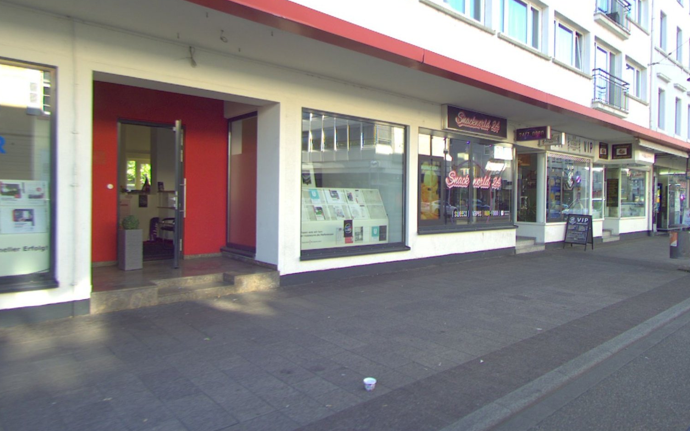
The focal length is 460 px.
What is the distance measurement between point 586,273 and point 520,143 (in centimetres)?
429

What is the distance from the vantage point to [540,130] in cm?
1118

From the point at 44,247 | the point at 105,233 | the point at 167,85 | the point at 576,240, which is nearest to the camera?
the point at 44,247

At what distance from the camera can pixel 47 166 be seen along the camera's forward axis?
5059 millimetres

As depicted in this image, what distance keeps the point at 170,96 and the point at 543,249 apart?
10.3 metres

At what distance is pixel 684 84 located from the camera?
71.5 ft

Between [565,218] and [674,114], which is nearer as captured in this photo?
[565,218]

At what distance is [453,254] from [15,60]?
8.28m

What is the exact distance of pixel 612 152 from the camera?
15.5 m

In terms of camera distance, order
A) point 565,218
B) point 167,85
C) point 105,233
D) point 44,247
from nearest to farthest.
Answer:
point 44,247, point 167,85, point 105,233, point 565,218

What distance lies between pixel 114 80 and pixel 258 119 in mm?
2254

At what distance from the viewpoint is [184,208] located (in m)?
8.08

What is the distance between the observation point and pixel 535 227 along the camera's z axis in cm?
1330

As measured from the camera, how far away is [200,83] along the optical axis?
20.1ft

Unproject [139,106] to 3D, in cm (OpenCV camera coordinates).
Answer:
(-343, -175, 750)

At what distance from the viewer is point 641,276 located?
8882 millimetres

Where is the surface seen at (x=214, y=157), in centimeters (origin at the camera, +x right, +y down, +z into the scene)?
(-242, -102, 837)

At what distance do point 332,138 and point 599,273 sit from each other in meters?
6.33

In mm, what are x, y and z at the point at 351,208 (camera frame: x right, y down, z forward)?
(121, -130, 8808)

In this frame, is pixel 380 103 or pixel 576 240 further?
pixel 576 240

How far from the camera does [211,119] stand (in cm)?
831

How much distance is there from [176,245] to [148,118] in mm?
2210

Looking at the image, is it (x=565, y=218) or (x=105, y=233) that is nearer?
(x=105, y=233)
